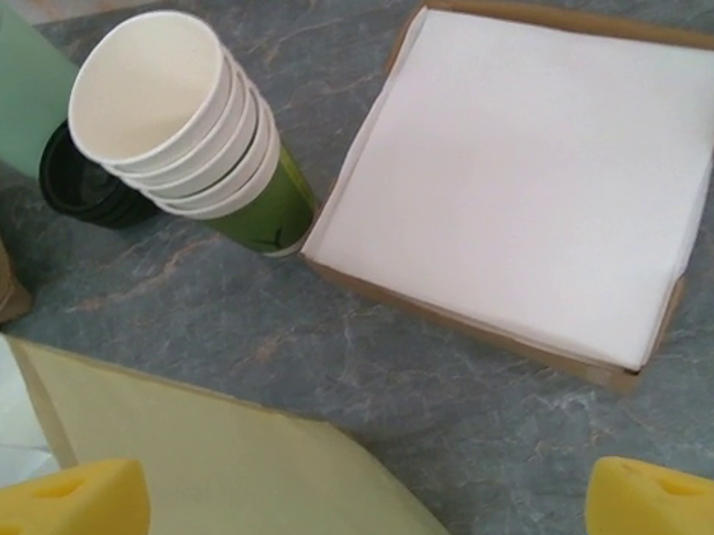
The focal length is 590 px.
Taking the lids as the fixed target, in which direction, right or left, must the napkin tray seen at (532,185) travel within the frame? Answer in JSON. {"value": "left"}
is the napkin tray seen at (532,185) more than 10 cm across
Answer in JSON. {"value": true}
